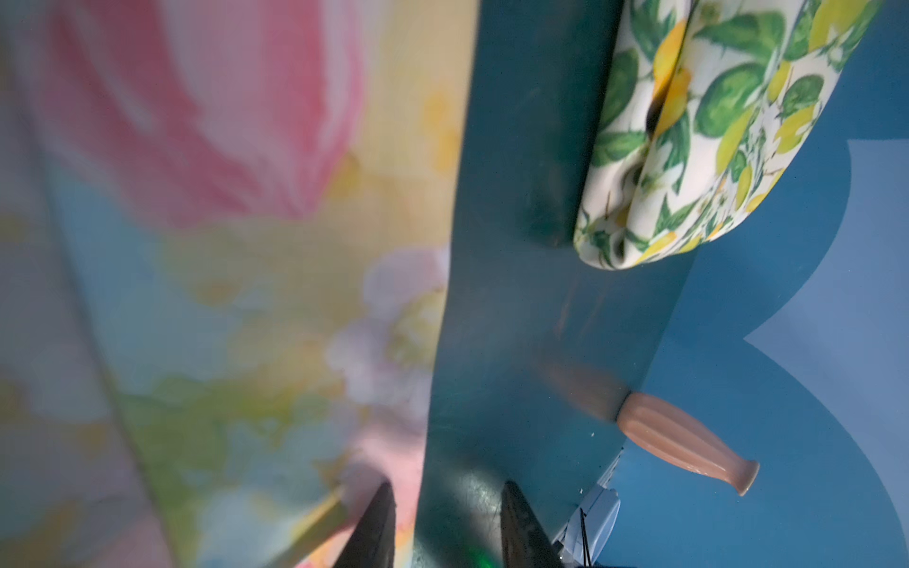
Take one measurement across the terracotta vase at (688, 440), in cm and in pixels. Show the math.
Real size ~ 5.4 cm
Opposite edges: (675, 464), (700, 422)
Size in the image = sqrt((700 - 675)**2 + (464 - 422)**2) = 49 px
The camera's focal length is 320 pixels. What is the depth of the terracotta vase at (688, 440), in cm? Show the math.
Depth = focal length * real size / size in the image = 320 * 5.4 / 49 = 35.3 cm
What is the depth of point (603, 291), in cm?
19.6
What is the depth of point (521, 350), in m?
0.147
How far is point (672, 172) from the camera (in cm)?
11.1
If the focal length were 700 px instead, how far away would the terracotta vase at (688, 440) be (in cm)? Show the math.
Depth = focal length * real size / size in the image = 700 * 5.4 / 49 = 77.1 cm
